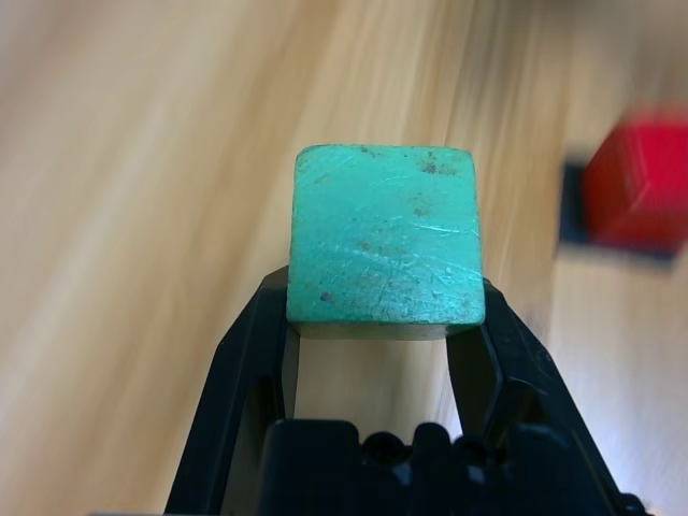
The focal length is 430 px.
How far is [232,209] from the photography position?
211 mm

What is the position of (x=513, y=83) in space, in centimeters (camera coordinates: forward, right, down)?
(22.6, 9.1, -9.6)

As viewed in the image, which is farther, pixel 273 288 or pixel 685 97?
pixel 685 97

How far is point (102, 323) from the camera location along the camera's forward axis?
0.192 metres

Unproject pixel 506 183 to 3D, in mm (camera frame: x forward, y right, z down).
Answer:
(202, 78, -37)

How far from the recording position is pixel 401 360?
0.172 m

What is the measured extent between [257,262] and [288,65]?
127 mm

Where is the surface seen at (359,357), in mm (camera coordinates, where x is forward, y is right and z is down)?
(175, 7, 39)

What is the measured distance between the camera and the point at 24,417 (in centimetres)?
17.8

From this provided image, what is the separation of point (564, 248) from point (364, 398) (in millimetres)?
108

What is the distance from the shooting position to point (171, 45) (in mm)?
266

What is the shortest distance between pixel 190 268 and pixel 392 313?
0.459 ft

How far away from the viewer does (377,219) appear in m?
0.091

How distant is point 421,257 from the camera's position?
89 mm

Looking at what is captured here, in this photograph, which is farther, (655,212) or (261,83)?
(261,83)

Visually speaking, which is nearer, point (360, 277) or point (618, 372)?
point (360, 277)

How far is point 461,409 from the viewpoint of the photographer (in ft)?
0.326

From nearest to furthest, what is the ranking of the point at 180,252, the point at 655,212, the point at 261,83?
the point at 655,212 → the point at 180,252 → the point at 261,83

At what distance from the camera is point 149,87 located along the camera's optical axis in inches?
9.94

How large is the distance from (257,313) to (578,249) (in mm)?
152

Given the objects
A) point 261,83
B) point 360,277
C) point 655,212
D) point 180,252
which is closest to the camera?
point 360,277

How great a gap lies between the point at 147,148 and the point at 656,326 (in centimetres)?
25.7

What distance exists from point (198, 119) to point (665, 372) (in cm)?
25.1
